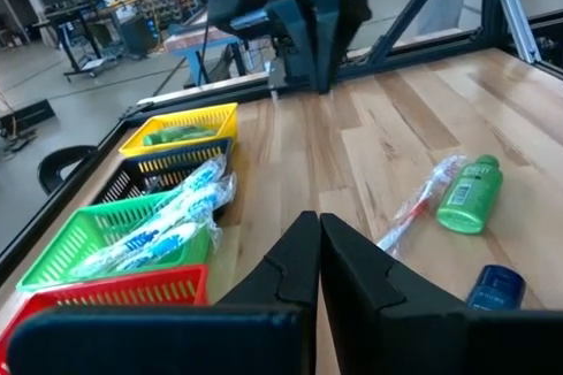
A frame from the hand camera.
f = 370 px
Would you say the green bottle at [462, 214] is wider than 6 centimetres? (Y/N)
N.
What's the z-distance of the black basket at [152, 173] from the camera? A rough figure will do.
Somewhere near 50 centimetres.
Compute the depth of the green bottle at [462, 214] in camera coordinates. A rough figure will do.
It's about 31 centimetres away.
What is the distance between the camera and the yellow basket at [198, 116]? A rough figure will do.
59 centimetres.
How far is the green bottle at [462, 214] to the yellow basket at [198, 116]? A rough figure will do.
They're about 42 centimetres apart.
